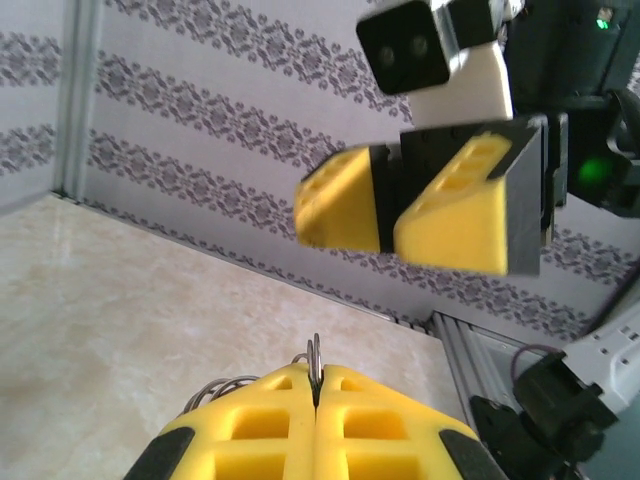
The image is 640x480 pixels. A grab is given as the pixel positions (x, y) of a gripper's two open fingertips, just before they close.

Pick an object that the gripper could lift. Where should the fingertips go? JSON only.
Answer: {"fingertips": [[201, 381], [220, 404]]}

